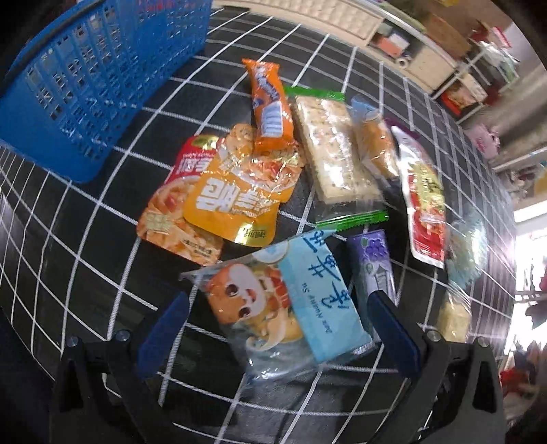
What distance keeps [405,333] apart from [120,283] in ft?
0.483

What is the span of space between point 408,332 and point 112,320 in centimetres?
15.5

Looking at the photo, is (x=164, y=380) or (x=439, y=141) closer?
(x=164, y=380)

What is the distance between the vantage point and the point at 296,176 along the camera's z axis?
13.1cm

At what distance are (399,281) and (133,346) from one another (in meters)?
0.164

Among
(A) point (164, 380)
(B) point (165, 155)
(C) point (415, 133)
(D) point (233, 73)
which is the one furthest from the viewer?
(C) point (415, 133)

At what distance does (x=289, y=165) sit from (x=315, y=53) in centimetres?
17.7

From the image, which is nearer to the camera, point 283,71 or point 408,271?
point 408,271

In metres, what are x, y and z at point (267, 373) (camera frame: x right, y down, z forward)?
(-0.005, 0.080, 0.096)

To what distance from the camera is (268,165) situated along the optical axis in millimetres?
127

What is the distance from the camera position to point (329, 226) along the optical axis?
0.425 ft

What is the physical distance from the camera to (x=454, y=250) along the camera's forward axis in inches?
6.11

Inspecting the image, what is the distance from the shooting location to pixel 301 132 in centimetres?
13.5

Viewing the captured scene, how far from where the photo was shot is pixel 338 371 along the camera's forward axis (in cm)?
11.0

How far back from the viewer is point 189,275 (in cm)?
10.6

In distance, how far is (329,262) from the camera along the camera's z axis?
10.5 cm

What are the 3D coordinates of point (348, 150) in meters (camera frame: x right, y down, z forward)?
(0.050, -0.056, 0.134)
